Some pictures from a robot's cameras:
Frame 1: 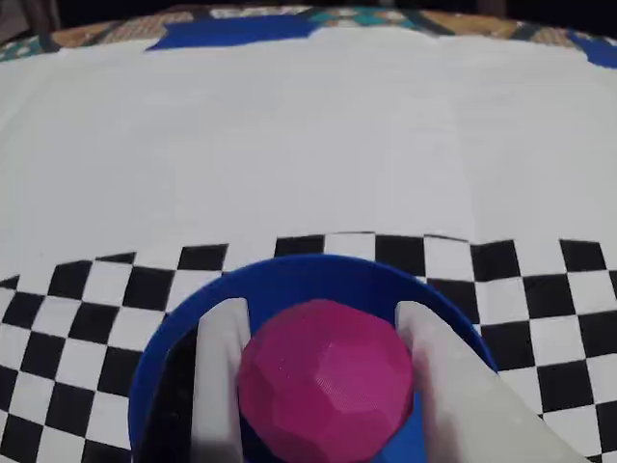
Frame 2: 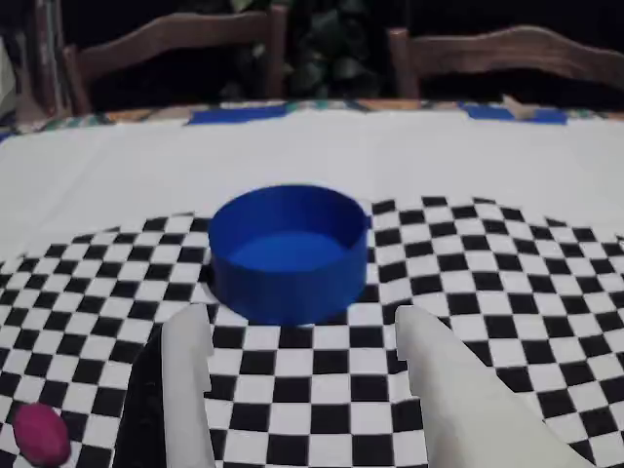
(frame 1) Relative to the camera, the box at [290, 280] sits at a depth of 16.7 cm.
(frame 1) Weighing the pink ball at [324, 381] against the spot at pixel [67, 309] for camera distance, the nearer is the pink ball at [324, 381].
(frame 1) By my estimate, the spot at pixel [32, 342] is 17.7 cm from the camera.
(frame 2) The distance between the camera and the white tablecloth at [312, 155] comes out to 49.4 cm.
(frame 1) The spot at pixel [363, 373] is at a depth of 8.6 cm.
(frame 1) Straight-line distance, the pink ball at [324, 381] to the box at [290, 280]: 8.7 cm.
